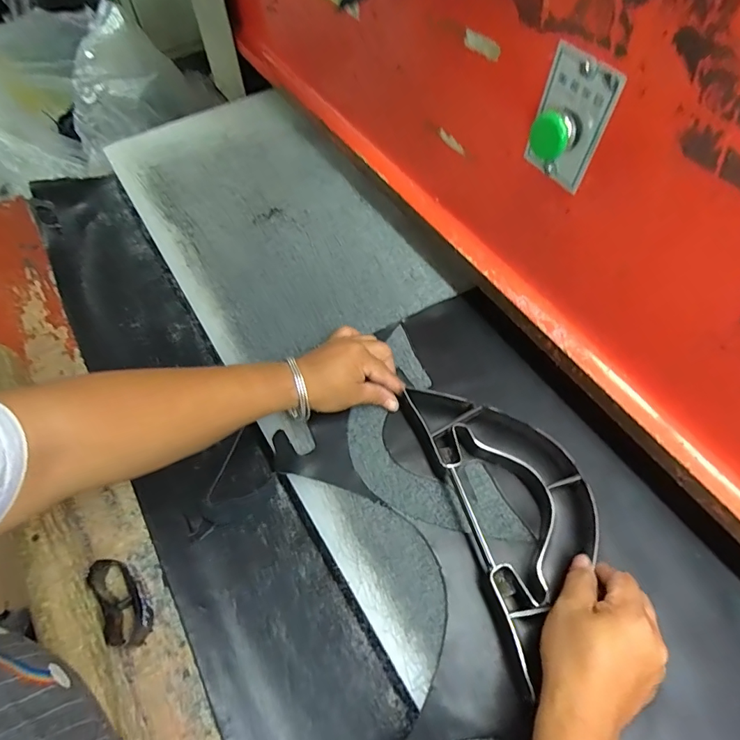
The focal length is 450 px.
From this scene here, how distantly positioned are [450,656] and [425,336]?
1.059ft

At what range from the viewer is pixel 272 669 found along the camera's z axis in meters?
0.399

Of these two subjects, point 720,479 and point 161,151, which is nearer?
point 720,479

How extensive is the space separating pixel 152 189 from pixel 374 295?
0.367 m

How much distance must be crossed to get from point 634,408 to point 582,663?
0.704ft

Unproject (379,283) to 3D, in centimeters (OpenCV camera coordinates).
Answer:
(1.2, -10.9, 57.6)

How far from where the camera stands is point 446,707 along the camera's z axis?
36.0cm

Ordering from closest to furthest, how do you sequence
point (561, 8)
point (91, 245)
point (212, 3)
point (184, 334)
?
1. point (561, 8)
2. point (184, 334)
3. point (91, 245)
4. point (212, 3)

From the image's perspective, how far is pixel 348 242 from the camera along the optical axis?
1.982ft

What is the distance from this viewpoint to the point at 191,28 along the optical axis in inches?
44.16

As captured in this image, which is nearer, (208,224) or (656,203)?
(656,203)

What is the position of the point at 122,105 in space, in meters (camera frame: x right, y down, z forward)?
(-0.415, -0.443, 0.761)

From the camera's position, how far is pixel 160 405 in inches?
14.30

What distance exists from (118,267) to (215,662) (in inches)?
19.49

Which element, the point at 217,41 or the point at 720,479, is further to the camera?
the point at 217,41

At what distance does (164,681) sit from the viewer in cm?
38.5

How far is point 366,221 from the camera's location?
628mm

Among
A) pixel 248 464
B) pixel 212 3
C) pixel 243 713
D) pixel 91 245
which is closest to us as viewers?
pixel 243 713

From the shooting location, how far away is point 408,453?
46.8cm

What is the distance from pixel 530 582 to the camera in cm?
40.5

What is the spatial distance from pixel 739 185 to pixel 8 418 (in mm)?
483

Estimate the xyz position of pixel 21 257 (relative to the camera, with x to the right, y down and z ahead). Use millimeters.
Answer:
(-459, -148, 598)

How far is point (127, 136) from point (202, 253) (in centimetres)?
29.6
